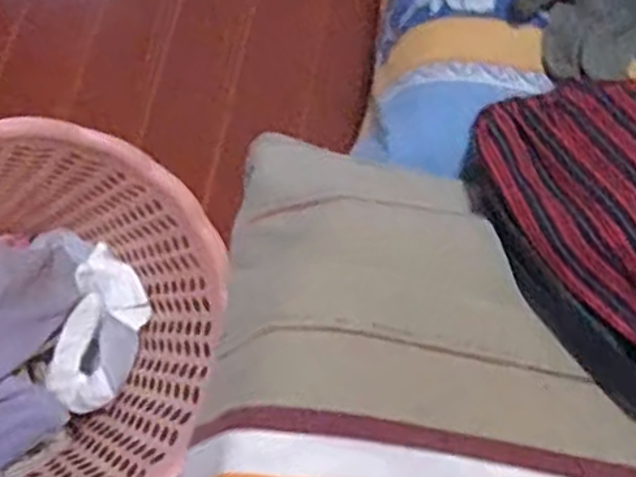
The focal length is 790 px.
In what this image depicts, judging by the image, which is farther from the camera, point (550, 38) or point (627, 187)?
point (550, 38)

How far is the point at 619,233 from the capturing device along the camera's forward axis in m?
0.446

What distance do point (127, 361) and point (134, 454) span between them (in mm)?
95

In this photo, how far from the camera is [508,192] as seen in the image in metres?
0.485

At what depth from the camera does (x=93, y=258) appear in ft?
2.211

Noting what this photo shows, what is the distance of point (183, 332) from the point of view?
2.075 ft

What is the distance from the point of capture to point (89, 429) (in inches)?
25.71

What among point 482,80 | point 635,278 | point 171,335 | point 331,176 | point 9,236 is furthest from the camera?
point 9,236

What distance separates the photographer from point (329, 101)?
1.048 meters

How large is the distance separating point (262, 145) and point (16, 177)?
18.7 centimetres

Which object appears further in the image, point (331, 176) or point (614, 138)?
point (331, 176)

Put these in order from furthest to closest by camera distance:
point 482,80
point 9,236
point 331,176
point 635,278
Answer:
point 9,236 > point 482,80 > point 331,176 > point 635,278

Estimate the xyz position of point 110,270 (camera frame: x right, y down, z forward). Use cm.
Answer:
(-17.5, 2.7, 66.9)

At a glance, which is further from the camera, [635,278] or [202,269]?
[202,269]

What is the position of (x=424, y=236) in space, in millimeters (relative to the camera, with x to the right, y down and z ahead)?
(67, -1, 492)

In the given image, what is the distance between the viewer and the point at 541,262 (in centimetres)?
47.2

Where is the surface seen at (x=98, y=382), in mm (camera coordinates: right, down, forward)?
(-176, 115, 636)

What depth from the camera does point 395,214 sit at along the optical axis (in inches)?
19.54

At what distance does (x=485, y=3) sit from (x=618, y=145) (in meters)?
0.208

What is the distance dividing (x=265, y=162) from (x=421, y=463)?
225 mm

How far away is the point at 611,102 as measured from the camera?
18.84 inches

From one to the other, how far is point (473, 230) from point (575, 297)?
8.4cm

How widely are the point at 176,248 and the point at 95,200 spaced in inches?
3.22
